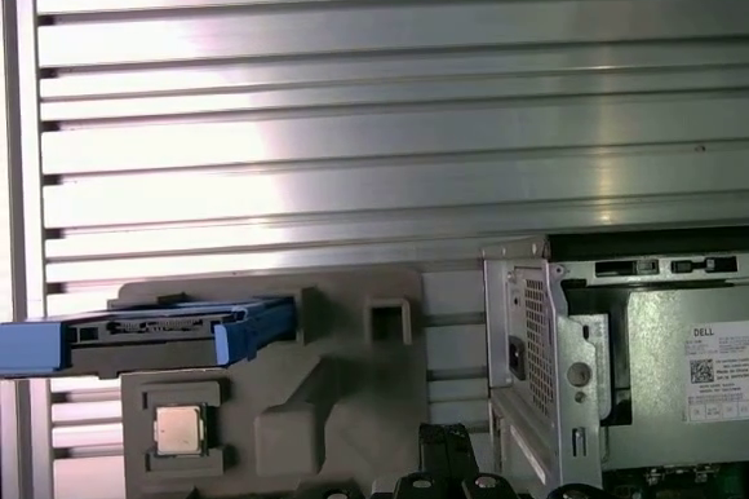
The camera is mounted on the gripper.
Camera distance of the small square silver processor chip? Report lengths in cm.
Roughly 35 cm
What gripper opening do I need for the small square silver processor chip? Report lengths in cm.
Roughly 3 cm
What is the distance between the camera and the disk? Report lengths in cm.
Roughly 22 cm
